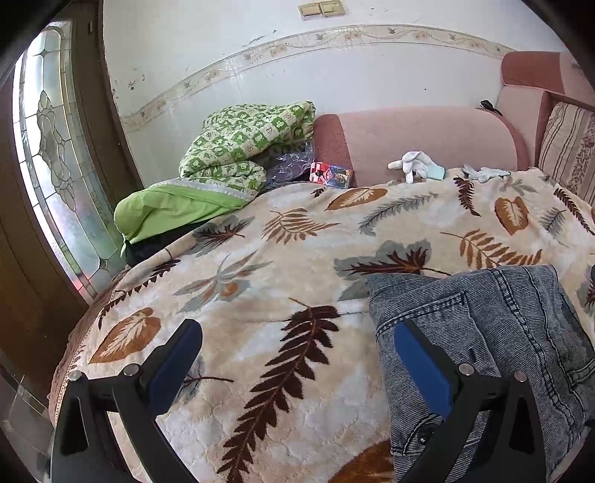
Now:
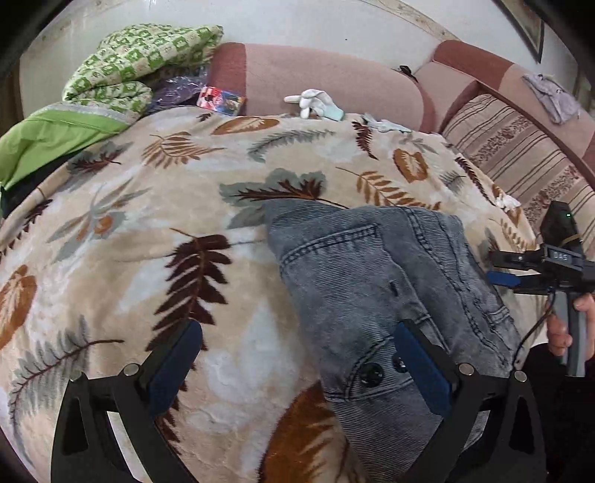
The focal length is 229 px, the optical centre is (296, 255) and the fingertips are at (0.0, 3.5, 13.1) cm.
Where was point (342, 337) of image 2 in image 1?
[412, 398]
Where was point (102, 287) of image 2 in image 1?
[223, 338]
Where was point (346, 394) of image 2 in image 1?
[404, 449]
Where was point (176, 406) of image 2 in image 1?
[261, 436]
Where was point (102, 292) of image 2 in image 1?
[222, 342]
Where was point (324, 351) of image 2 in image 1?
[396, 409]
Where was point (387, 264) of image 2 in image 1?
[470, 331]
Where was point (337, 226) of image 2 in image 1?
[427, 298]
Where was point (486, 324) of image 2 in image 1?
[565, 385]
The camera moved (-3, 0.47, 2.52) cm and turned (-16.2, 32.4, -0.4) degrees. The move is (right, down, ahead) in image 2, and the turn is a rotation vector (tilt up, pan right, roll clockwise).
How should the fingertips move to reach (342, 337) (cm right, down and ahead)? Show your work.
In image 1: (412, 398)
Lens distortion: too large to triangulate
Depth ≈ 13.0 cm
Right of the camera ≈ 2.7 cm
Down from the camera ≈ 4.9 cm
Offset = (right, down, depth) − fingertips = (2.7, 4.9, 13.0) − (0.0, 3.5, 13.1) = (2.7, 1.4, -0.1) cm
Between the fingers? maybe
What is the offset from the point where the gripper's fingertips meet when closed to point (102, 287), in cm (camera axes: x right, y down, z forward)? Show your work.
In image 1: (223, 338)
Lens distortion: too large to triangulate
Depth ≈ 14.6 cm
Right of the camera ≈ -17.2 cm
Down from the camera ≈ 2.8 cm
Offset = (right, down, depth) − fingertips = (-17.2, 2.8, 14.6) − (0.0, 3.5, 13.1) = (-17.2, -0.7, 1.5) cm
Between the fingers? no
